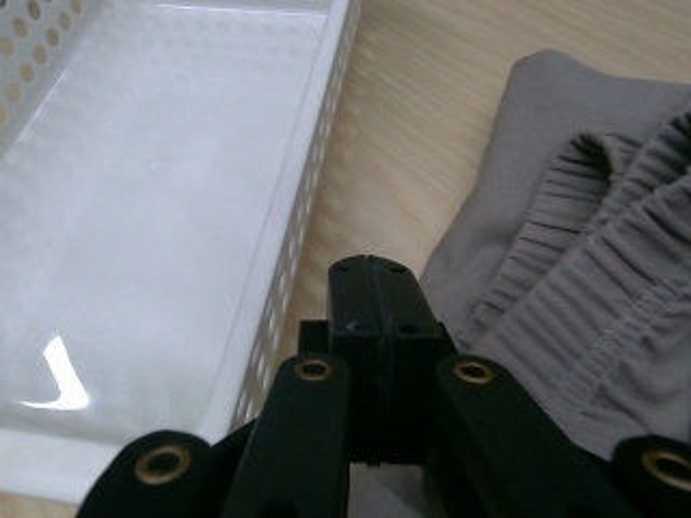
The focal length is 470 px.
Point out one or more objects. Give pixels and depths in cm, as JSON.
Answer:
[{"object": "cloth", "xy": [618, 216], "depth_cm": 12.3}]

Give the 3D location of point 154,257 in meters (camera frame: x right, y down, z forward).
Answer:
(-0.081, 0.000, 0.193)

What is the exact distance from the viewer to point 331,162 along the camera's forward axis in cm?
21.7

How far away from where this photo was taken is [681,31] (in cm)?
25.9

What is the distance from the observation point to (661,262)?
0.123 m

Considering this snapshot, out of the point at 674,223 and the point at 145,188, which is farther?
the point at 145,188

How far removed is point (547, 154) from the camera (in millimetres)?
174

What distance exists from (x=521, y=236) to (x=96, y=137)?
201 mm

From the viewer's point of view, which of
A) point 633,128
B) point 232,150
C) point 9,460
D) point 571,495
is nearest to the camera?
point 571,495

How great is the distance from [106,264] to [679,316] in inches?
7.83

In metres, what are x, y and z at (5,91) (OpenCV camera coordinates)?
(-0.164, -0.081, 0.215)

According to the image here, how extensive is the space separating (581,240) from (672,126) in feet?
0.117

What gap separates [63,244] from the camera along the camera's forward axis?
196 mm

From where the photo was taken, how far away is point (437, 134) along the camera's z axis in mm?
224

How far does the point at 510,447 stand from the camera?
55 mm

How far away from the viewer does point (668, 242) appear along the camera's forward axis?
0.120 metres

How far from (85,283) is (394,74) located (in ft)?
0.587

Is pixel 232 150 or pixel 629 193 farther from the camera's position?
pixel 232 150
